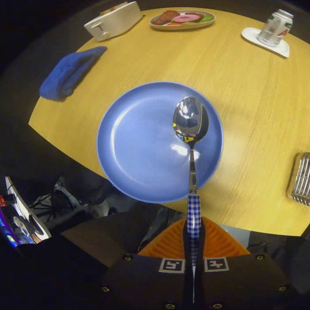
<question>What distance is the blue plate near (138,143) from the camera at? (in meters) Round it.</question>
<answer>0.25 m or so.</answer>
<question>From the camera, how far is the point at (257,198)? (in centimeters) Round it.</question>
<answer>Around 19 cm.</answer>
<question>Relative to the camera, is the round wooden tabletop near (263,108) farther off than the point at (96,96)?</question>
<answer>no</answer>
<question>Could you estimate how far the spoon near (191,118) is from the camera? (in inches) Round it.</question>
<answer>Approximately 6 in.</answer>
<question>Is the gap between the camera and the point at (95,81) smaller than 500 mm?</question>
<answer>yes</answer>
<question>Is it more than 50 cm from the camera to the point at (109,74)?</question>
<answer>no</answer>
